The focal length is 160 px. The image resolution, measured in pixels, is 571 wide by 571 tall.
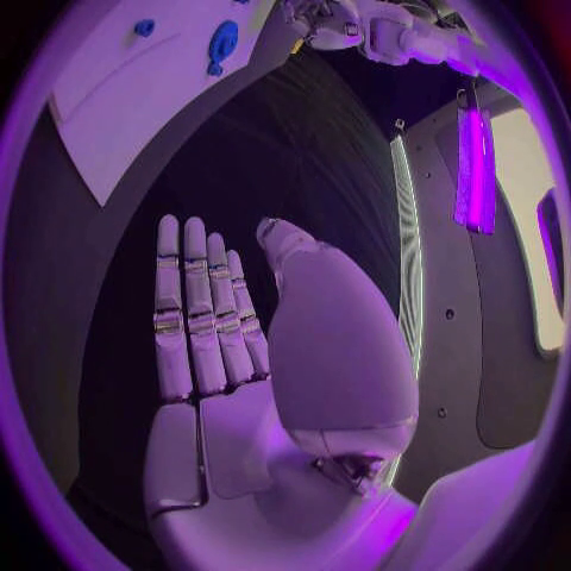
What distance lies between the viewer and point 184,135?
0.221 metres

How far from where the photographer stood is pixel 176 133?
194 millimetres

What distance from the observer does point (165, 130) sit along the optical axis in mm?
162

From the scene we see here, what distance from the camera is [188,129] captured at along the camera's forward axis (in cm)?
22.0
